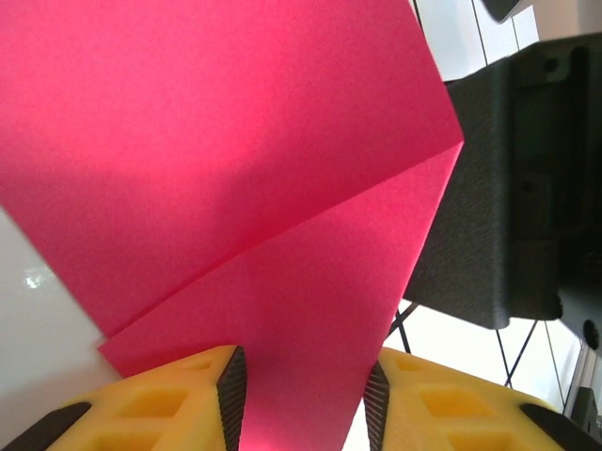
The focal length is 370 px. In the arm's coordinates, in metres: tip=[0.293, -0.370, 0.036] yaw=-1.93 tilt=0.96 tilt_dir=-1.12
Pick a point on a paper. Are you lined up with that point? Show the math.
Paper: at (235, 141)
Where the gripper would land if lowered vertically: (304, 363)
Offset right in the picture ≈ -0.028 m
Offset up in the picture ≈ 0.048 m
Picture right, in the arm's axes = (cos(yaw), sin(yaw)) = (cos(-1.93), sin(-1.93)) = (-0.352, -0.936)
Picture up, in the arm's axes = (-sin(yaw), cos(yaw)) = (0.936, -0.352)
Move = offset right × picture right + offset up × picture up = -0.028 × (-0.352, -0.936) + 0.048 × (0.936, -0.352) = (0.055, 0.009) m
Target = tip + move = (0.293, -0.370) + (0.055, 0.009) = (0.348, -0.361) m
Length of the move = √(0.055² + 0.009²) = 0.056 m
Lined up (within 0.02 m)? 0.056 ≥ 0.02, so no
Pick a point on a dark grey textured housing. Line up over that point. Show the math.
Dark grey textured housing: at (508, 188)
Where the gripper would land if lowered vertically: (304, 363)
Offset right in the picture ≈ 0.020 m
Offset up in the picture ≈ 0.041 m
Picture right, in the arm's axes = (cos(yaw), sin(yaw)) = (cos(-1.93), sin(-1.93)) = (-0.352, -0.936)
Picture up, in the arm's axes = (-sin(yaw), cos(yaw)) = (0.936, -0.352)
Move = offset right × picture right + offset up × picture up = 0.020 × (-0.352, -0.936) + 0.041 × (0.936, -0.352) = (0.031, -0.033) m
Target = tip + move = (0.293, -0.370) + (0.031, -0.033) = (0.324, -0.403) m
Length of the move = √(0.031² + (-0.033)²) = 0.045 m
Lined up to begin with (within 0.02 m)? 0.045 ≥ 0.02, so no
